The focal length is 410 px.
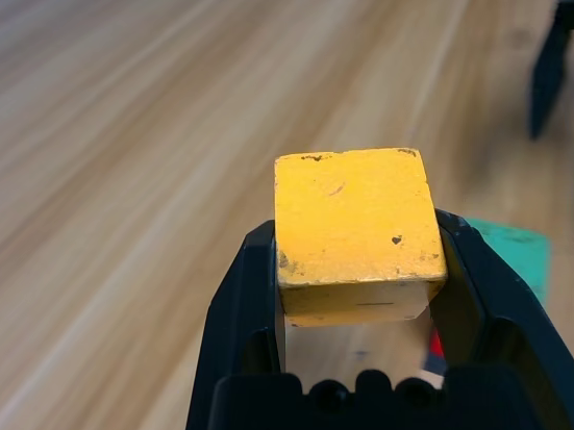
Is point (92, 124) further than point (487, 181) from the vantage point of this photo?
Yes

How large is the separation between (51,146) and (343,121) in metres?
0.30

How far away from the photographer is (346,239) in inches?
4.10

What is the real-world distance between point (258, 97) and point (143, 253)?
0.21 m

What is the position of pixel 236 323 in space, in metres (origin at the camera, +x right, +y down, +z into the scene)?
(-0.010, 0.022, 0.083)

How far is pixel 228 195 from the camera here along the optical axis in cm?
34.8

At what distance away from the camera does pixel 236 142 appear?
1.286ft

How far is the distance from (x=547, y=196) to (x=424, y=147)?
0.10 m

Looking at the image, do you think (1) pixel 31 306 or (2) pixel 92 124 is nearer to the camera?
(1) pixel 31 306

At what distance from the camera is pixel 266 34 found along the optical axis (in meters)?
0.52

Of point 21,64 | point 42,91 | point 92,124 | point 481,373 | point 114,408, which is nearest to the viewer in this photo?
point 481,373

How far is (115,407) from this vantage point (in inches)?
9.70

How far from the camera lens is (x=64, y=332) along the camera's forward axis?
0.933 feet

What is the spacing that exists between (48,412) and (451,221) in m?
0.26

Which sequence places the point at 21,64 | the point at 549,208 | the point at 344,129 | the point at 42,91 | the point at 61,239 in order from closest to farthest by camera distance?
1. the point at 549,208
2. the point at 61,239
3. the point at 344,129
4. the point at 42,91
5. the point at 21,64

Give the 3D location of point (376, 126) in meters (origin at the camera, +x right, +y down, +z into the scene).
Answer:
(0.083, -0.082, 0.376)

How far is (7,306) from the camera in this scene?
0.30 m

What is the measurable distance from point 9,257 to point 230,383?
0.35m

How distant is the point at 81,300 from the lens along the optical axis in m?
0.30

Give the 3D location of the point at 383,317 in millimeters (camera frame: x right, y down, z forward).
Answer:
(29, 31, 123)

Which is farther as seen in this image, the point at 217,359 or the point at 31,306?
the point at 31,306

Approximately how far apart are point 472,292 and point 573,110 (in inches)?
13.98

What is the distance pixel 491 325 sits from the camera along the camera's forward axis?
0.259 feet
